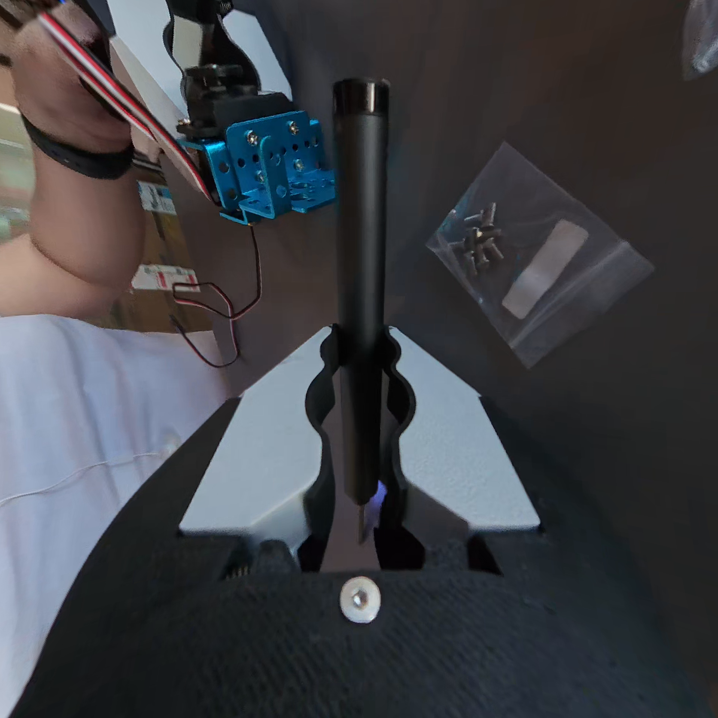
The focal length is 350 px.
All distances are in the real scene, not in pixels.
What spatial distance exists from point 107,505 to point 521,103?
31.2 cm

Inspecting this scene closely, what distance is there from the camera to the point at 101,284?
0.386 meters

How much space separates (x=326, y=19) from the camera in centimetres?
17.3

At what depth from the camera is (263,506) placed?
0.067 metres

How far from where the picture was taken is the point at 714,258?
7.8cm

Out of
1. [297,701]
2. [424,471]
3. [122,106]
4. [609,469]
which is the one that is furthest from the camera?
[122,106]

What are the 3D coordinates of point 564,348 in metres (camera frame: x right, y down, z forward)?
(0.062, -0.003, 0.102)

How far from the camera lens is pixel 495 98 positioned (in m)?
0.113

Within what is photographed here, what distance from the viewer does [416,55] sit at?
135mm

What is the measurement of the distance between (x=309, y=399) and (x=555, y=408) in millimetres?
75

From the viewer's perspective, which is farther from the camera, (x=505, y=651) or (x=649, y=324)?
(x=649, y=324)

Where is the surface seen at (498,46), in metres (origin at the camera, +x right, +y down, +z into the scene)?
(0.046, -0.101, 0.111)

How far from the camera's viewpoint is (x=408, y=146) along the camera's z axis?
0.141 metres

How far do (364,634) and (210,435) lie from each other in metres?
0.056

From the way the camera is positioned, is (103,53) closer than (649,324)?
No

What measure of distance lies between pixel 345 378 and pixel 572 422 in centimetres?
7.5

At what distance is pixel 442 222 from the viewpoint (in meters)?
0.131

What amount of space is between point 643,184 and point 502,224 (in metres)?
0.037

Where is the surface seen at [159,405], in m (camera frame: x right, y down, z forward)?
(-0.160, 0.038, 0.284)

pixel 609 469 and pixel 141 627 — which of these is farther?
pixel 609 469

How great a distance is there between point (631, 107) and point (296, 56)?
18.1 cm

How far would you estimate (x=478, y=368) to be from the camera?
0.124 metres

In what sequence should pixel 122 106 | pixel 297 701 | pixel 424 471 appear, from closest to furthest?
pixel 297 701
pixel 424 471
pixel 122 106
